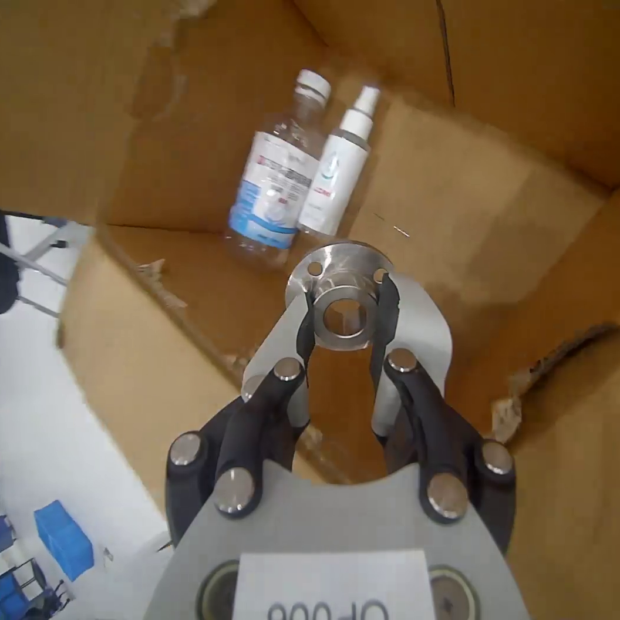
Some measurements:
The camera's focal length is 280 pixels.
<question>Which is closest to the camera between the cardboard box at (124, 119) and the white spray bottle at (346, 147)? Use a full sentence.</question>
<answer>Looking at the cardboard box at (124, 119) and the white spray bottle at (346, 147), what sits nearer the lens is the cardboard box.</answer>
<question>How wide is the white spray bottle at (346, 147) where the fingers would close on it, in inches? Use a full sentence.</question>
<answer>The estimated width of the white spray bottle at (346, 147) is 1.5 inches.</answer>
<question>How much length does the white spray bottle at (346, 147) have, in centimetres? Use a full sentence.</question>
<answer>The real-world length of the white spray bottle at (346, 147) comes to approximately 13.7 centimetres.</answer>
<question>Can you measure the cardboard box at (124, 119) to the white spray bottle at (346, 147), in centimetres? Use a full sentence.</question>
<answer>Between the cardboard box at (124, 119) and the white spray bottle at (346, 147), the distance is 16.4 centimetres.</answer>
